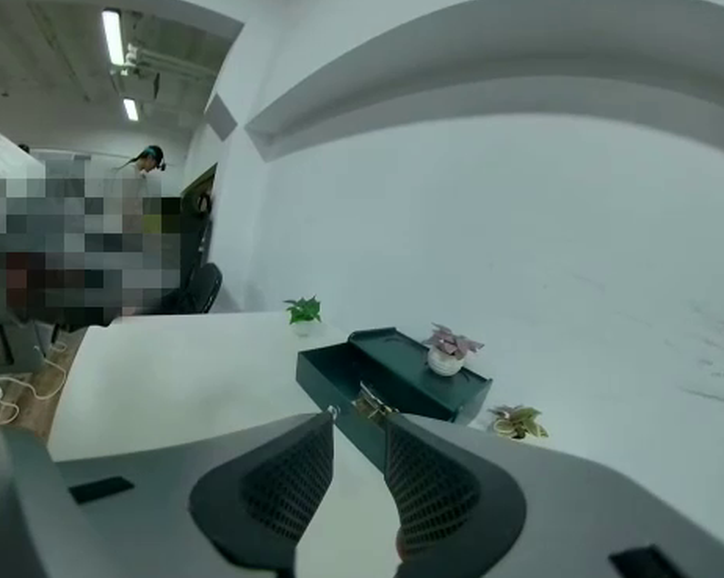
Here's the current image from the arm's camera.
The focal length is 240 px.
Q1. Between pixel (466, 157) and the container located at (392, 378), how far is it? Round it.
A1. around 46 centimeters

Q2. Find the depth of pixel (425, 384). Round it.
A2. around 35 centimeters

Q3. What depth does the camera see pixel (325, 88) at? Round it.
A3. around 64 centimeters

